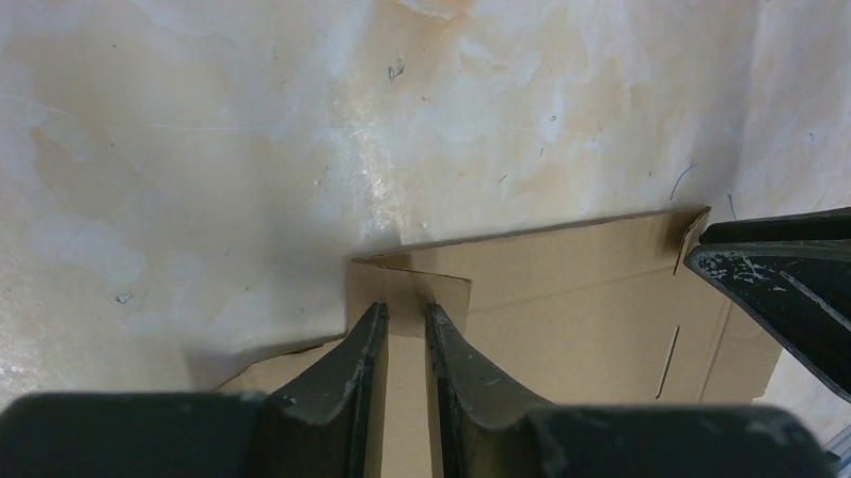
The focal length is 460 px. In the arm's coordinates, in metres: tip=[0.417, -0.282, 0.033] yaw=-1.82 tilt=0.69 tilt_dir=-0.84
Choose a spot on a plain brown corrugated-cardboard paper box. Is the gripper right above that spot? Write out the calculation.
Plain brown corrugated-cardboard paper box: pixel (579, 303)
Going straight down, the gripper lands at: (386, 297)
Offset right in the picture ≈ 0.096 m
Offset up in the picture ≈ -0.022 m
Picture right, in the arm's axes = (cos(yaw), sin(yaw)) = (cos(-1.82), sin(-1.82)) = (-0.247, -0.969)
Picture up, in the arm's axes = (-sin(yaw), cos(yaw)) = (0.969, -0.247)
Move = offset right * picture right + offset up * picture up = 0.096 * (-0.247, -0.969) + (-0.022) * (0.969, -0.247) = (-0.045, -0.088) m
Target = tip + move = (0.417, -0.282) + (-0.045, -0.088) = (0.372, -0.370) m
Length of the move = sqrt((-0.045)^2 + (-0.088)^2) = 0.099 m
Lined up (within 0.02 m)? 0.099 >= 0.02, so no
